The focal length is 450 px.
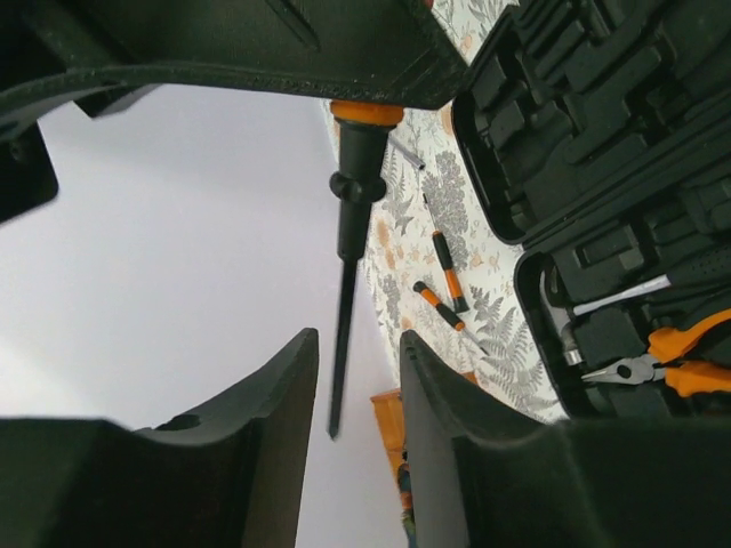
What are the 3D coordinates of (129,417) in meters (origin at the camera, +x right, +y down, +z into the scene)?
(-0.333, 0.192, 0.613)

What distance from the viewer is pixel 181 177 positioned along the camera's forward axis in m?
0.713

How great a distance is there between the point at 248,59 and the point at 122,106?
8.2cm

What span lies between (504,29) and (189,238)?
550 millimetres

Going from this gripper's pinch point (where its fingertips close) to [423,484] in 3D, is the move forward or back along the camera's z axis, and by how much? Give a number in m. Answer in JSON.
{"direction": "back", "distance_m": 0.076}

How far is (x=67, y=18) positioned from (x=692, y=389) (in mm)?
309

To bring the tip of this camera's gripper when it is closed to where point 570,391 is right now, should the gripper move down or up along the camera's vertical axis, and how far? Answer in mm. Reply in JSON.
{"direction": "down", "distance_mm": 65}

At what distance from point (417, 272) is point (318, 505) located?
389 millimetres

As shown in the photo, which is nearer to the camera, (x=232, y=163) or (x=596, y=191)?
(x=596, y=191)

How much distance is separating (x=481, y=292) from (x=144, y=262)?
19.73 inches

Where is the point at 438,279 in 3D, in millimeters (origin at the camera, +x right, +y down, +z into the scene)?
(83, -1, 535)

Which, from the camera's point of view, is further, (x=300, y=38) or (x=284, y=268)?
(x=284, y=268)

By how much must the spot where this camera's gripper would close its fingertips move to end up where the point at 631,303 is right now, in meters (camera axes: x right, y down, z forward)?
(0.169, -0.004, 0.127)

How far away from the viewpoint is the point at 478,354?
48.8 cm

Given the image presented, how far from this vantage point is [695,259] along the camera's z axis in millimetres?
232

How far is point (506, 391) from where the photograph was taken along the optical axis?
1.484 feet

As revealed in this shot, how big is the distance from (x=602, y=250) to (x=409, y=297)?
349mm

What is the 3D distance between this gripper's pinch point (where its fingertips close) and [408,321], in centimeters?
49.4

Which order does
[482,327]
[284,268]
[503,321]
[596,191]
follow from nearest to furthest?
[596,191], [503,321], [482,327], [284,268]

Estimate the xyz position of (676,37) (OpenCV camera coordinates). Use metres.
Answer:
(0.156, -0.123, 0.222)

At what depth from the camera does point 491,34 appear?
1.048 ft

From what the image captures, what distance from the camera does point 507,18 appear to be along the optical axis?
1.002ft

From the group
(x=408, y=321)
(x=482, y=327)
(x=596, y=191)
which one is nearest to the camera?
(x=596, y=191)

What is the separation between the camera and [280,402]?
85 millimetres

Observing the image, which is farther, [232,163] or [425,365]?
[232,163]

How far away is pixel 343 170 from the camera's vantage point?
0.123 meters

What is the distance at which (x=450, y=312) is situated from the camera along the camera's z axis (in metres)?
0.512
